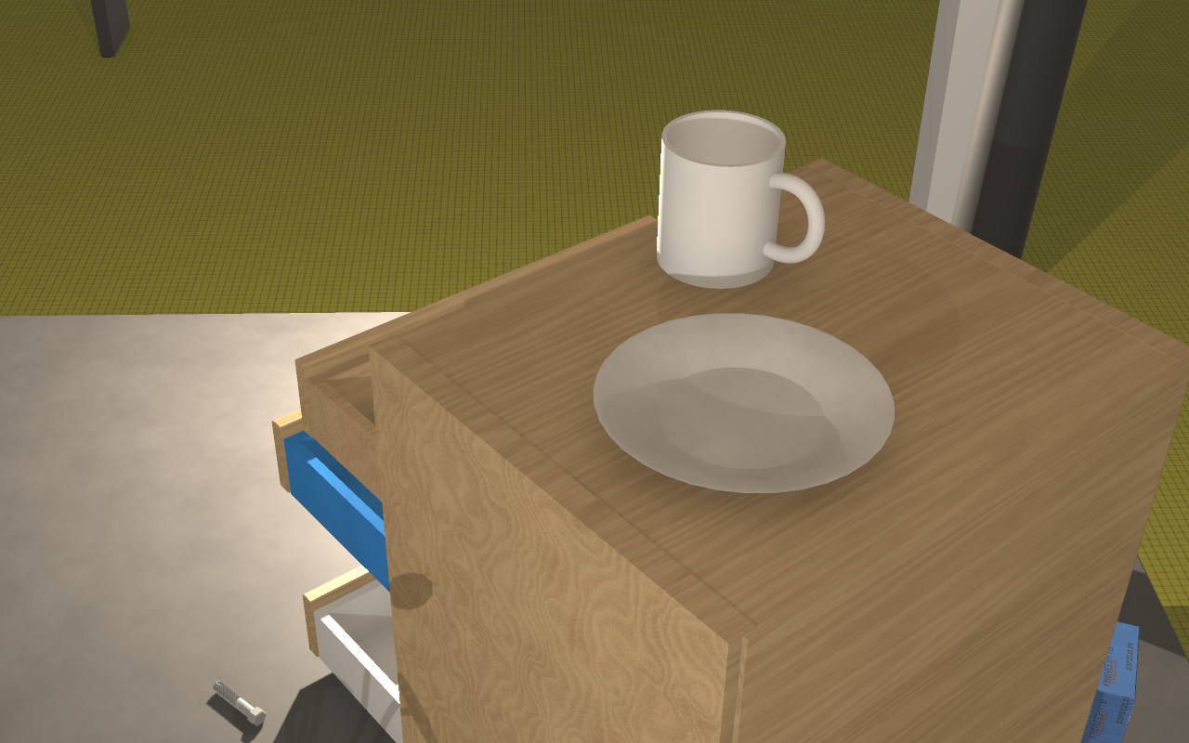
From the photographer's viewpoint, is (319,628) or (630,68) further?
(630,68)

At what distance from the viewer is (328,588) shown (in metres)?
1.234

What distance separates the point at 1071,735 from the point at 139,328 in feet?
3.533

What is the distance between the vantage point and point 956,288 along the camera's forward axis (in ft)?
3.112

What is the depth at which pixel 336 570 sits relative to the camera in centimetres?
137.0

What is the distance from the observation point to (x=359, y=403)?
108.9cm

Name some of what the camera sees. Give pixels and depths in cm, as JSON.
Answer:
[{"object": "mug", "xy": [727, 201], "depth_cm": 90.8}, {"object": "plate", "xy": [743, 403], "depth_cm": 84.2}]

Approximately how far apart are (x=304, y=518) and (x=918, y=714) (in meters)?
0.721

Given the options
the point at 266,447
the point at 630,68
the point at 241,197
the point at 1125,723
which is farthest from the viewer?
the point at 630,68

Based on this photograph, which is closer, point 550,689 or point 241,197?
point 550,689

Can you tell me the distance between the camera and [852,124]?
11.966 feet

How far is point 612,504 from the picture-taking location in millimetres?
777

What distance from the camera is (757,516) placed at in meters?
0.771

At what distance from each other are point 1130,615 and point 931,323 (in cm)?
55.6

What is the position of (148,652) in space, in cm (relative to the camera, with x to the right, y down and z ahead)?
(-37.6, 23.7, 128.6)

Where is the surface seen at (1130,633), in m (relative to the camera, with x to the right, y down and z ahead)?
(0.403, 0.197, 1.148)

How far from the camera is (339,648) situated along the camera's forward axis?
1.212 meters

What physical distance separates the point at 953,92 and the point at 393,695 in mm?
1832
